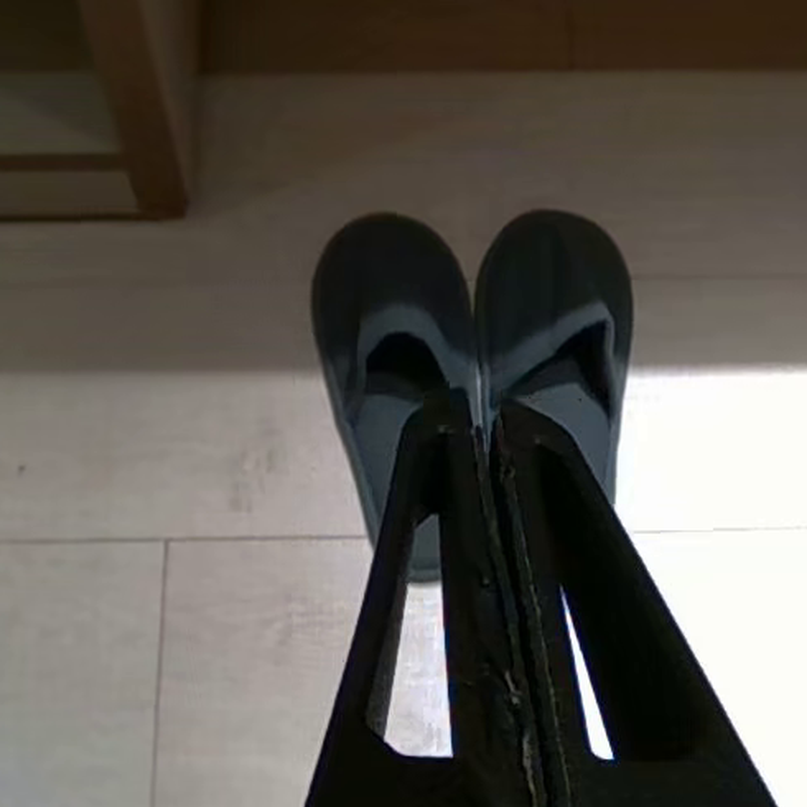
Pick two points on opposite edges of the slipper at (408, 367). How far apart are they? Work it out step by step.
Actual size ≈ 10.5 cm
Endpoints: (329, 387), (474, 352)
Size in pixels = √((474 - 329)² + (387 - 352)²) = 149 px
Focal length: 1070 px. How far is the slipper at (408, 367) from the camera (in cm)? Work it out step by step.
Depth = focal length · actual size / size in pixels = 1070 · 10.5 / 149 = 75.4 cm
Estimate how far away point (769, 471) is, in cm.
74.4
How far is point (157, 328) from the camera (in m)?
0.774
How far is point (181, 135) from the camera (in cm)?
75.4
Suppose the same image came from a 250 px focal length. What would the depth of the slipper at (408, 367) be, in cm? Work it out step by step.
Depth = focal length · actual size / size in pixels = 250 · 10.5 / 149 = 17.6 cm
